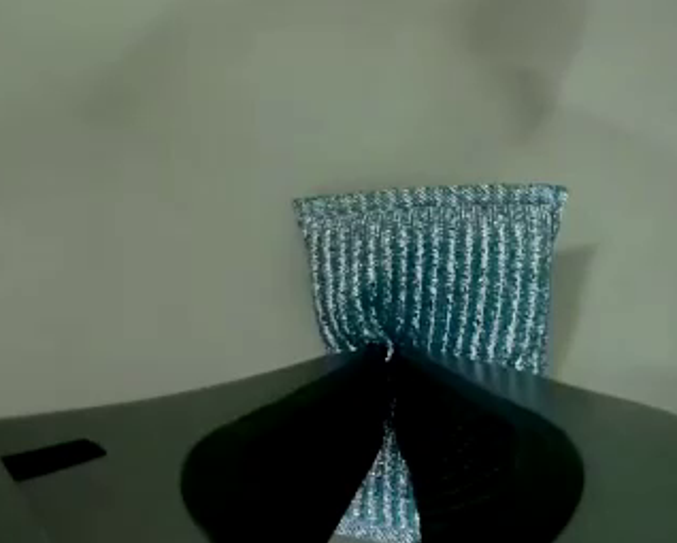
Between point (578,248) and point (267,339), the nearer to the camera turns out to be point (578,248).
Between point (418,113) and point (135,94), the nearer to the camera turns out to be point (418,113).
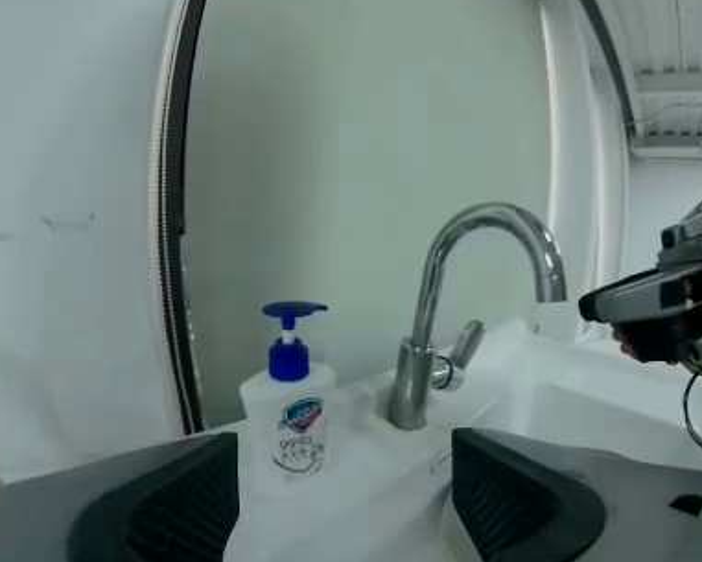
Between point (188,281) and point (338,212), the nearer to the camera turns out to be point (188,281).
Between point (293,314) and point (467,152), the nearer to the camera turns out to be point (293,314).
